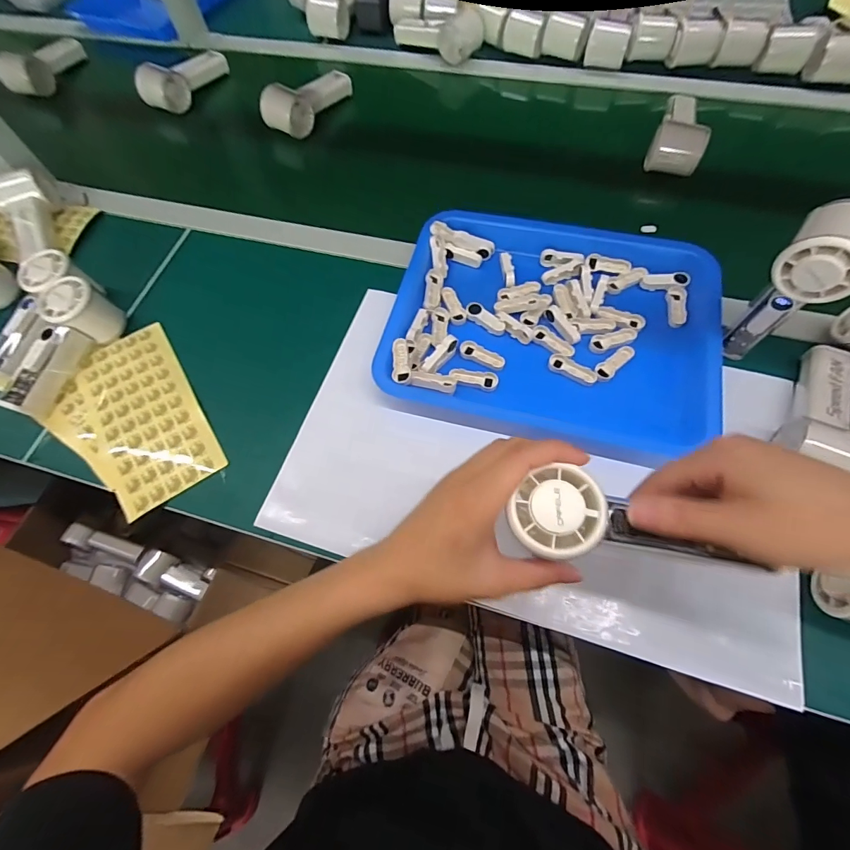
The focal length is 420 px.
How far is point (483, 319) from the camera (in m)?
0.46
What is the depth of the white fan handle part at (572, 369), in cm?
43.2
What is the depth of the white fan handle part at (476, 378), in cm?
43.4
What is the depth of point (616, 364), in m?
0.43
